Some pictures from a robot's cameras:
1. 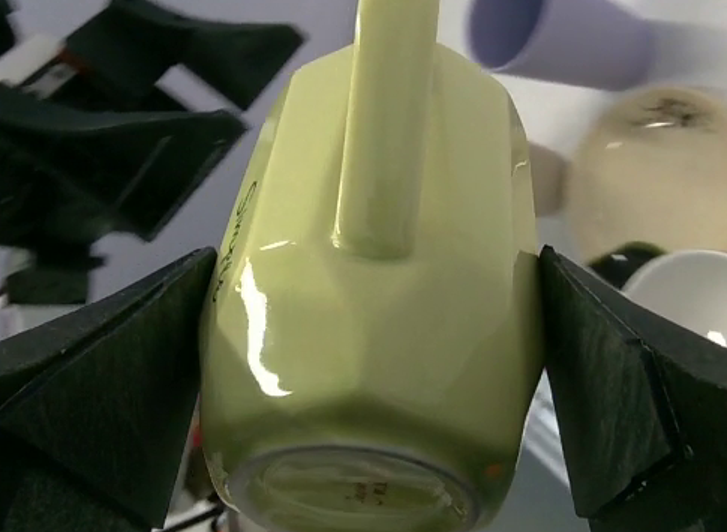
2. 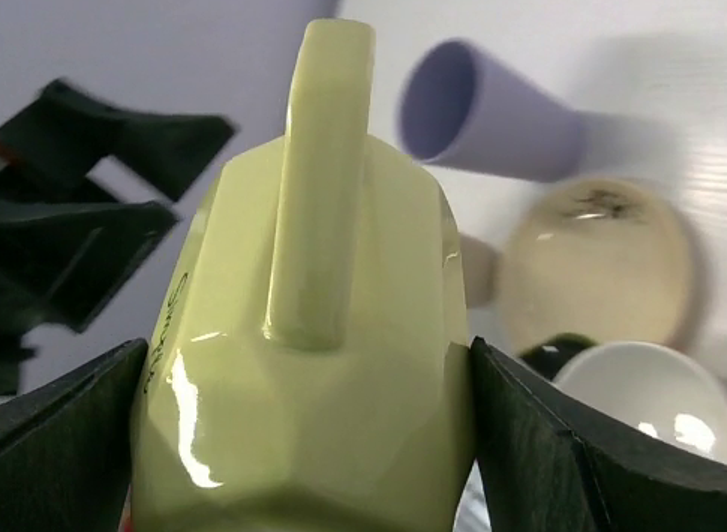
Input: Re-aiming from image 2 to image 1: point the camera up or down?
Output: down
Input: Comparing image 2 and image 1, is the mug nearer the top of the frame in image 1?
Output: yes
